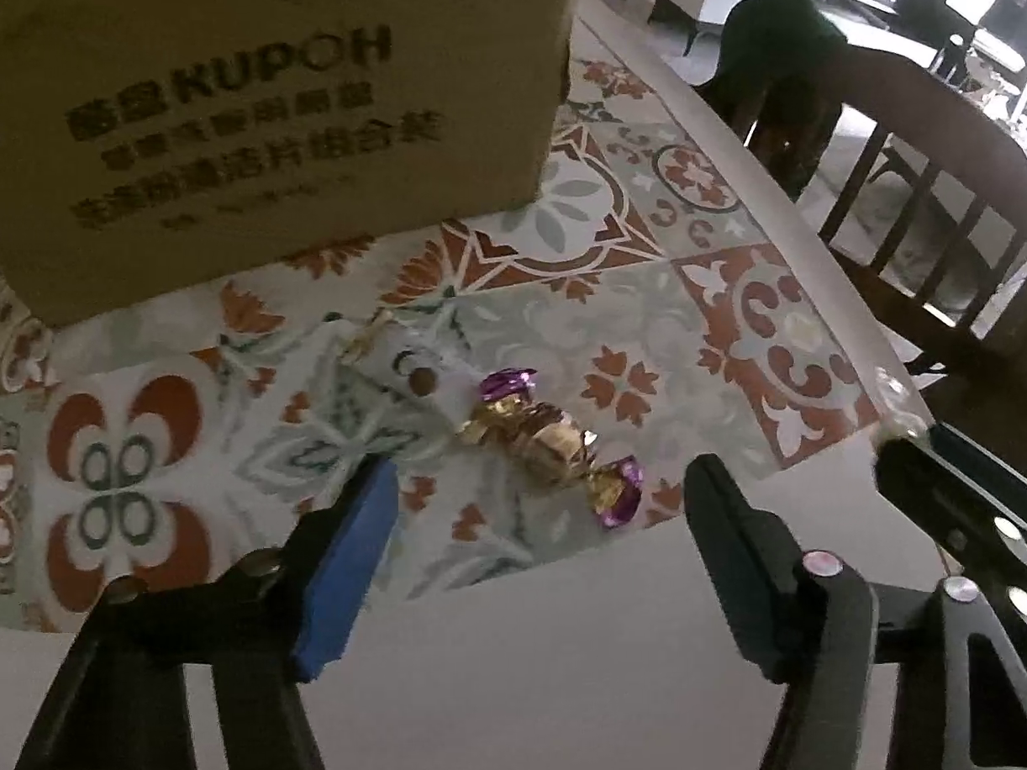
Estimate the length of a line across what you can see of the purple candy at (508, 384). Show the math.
True size ~ 1.7 cm
Edges: (479, 388), (533, 381)
Size in pixels = sqrt((533 - 479)**2 + (388 - 381)**2) = 54 px
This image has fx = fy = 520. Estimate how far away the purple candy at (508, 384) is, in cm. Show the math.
Distance = focal length * true size / size in pixels = 520 * 1.7 / 54 = 16.4 cm
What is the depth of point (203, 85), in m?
0.111
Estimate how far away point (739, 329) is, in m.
0.199
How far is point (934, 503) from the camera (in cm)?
9.7
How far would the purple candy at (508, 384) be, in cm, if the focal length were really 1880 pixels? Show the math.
Distance = focal length * true size / size in pixels = 1880 * 1.7 / 54 = 59.2 cm
